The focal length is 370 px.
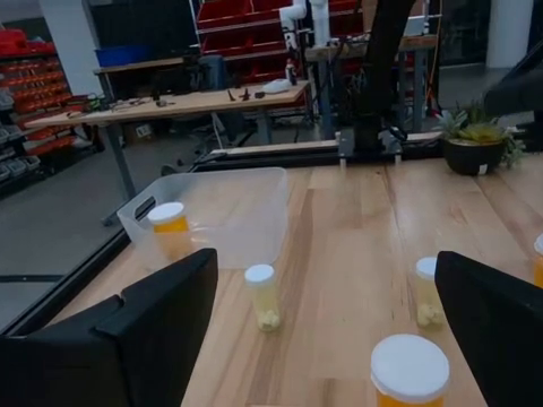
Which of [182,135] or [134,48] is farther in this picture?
[182,135]

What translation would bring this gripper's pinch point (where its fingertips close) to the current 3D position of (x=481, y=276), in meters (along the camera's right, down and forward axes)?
(0.031, -0.003, -0.026)

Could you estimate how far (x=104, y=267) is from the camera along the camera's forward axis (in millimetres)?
507

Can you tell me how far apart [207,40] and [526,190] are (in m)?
3.664

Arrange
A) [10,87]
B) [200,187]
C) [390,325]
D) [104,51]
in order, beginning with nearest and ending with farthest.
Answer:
[390,325] → [200,187] → [104,51] → [10,87]

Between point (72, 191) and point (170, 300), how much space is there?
420.3 cm

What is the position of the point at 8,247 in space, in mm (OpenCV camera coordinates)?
(-1968, 328, 2892)

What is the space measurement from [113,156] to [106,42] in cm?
185.9

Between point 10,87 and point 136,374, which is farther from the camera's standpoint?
point 10,87

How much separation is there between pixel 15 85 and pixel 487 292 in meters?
4.916

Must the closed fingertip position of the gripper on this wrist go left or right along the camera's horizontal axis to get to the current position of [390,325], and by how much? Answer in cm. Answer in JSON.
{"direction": "right", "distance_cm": 9.1}

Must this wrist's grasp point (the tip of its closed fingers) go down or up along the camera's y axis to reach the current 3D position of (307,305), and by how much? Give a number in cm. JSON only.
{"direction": "down", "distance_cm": 8.4}

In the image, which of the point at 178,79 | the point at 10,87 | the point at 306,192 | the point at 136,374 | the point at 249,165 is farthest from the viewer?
the point at 10,87

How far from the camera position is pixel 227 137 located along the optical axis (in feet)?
11.835

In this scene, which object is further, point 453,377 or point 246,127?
point 246,127

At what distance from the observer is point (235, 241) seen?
1.468 feet

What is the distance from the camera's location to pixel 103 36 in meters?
4.043

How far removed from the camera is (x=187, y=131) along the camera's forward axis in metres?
4.661

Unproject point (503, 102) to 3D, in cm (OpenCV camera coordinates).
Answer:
(14.0, -6.1, 20.9)

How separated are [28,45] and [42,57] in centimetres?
14.7

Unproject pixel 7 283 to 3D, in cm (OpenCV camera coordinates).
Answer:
(-165.1, 50.1, 241.3)

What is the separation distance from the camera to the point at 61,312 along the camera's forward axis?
42.8cm

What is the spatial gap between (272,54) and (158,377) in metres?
3.735

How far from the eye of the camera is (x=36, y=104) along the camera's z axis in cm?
415.9

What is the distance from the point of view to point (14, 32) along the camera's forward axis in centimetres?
400.8

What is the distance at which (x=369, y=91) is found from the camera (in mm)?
635

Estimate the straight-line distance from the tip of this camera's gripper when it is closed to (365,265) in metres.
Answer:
0.323
